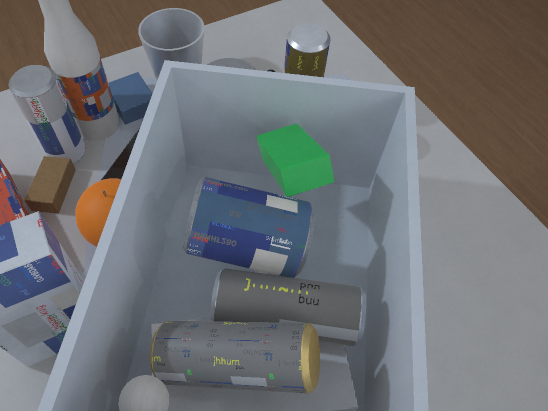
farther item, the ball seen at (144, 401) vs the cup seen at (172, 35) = cup
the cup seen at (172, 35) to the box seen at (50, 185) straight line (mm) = 281
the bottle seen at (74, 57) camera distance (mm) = 551
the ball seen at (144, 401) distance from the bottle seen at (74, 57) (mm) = 390
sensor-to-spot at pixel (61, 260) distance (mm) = 405
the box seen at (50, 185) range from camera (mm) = 593
